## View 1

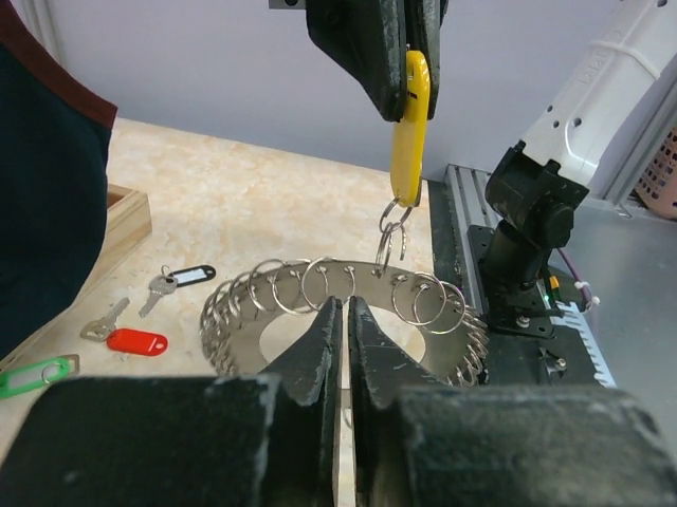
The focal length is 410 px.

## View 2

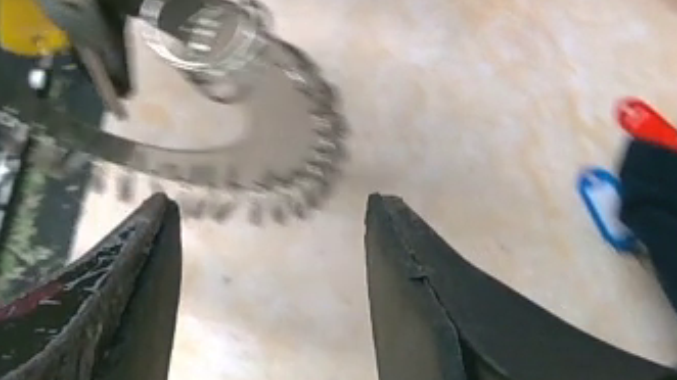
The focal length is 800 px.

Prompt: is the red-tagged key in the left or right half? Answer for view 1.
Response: left

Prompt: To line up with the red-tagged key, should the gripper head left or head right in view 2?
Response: right

